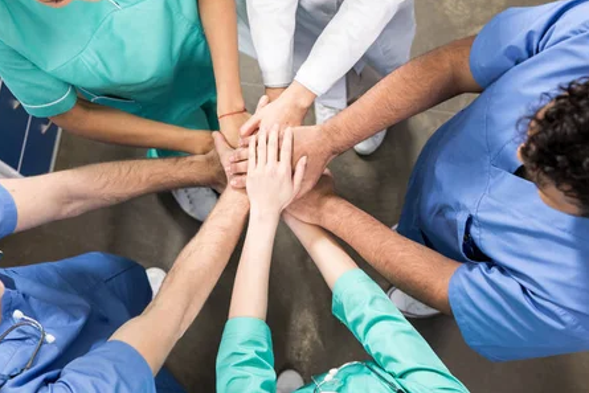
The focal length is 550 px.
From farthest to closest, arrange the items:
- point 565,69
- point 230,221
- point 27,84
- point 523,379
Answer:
1. point 523,379
2. point 230,221
3. point 27,84
4. point 565,69

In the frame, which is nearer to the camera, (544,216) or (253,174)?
(544,216)

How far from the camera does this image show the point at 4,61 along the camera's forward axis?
4.18ft

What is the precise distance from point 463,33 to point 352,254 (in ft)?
3.73

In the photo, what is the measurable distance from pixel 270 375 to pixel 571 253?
708 mm

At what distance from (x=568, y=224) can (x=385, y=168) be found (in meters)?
1.28

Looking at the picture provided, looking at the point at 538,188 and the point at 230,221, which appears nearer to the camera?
the point at 538,188

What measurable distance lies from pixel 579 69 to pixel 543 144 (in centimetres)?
24

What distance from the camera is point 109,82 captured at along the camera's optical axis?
1.48m

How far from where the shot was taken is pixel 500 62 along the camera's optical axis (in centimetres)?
128

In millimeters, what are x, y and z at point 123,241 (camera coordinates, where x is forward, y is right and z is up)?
(2361, -728, -191)

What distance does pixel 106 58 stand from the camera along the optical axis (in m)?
1.38

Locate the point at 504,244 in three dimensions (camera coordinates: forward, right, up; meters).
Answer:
(1.26, 0.47, -0.11)

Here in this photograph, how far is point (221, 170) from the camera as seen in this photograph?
1.75 metres

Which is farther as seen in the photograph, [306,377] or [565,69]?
[306,377]

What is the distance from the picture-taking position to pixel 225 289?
7.48 feet

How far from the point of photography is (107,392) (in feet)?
3.60

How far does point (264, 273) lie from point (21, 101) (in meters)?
0.77

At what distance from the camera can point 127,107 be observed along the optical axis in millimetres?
1746

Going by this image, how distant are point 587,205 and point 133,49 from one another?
108 cm

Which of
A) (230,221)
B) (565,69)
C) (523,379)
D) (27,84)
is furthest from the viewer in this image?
(523,379)

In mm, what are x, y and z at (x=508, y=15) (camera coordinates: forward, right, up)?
(1285, 500, 423)

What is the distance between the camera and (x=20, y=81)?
1.34 metres
